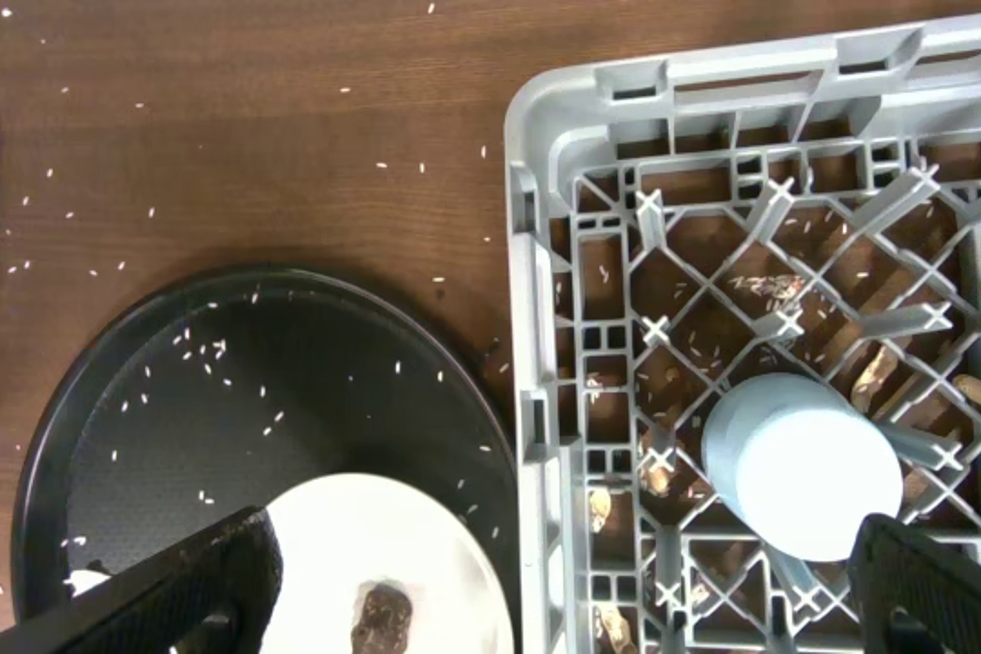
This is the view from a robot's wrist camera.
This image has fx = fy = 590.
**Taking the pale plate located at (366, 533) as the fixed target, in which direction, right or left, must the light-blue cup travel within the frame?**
left

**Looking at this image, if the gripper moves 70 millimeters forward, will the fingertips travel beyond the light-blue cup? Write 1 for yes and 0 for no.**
0

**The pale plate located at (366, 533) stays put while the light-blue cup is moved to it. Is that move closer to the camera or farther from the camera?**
farther

